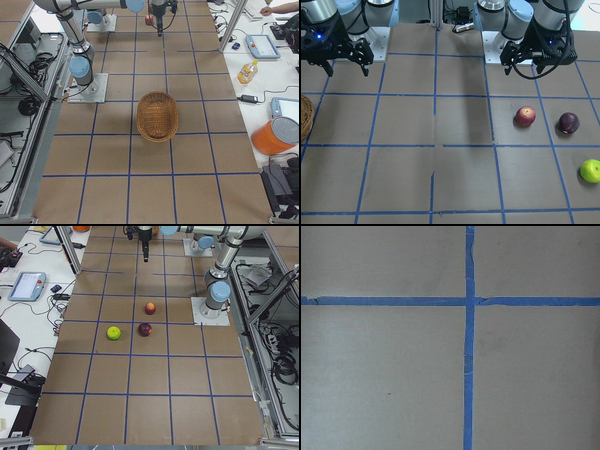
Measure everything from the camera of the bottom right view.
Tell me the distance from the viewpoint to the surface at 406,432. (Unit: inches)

Its depth is about 19 inches.

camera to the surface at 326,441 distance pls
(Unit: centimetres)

49 centimetres, roughly.

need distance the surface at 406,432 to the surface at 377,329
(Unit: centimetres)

roughly 13 centimetres

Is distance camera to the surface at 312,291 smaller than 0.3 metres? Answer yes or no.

No.

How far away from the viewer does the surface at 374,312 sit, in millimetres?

Roughly 475 millimetres from the viewpoint.

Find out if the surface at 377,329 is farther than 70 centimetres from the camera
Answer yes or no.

No.

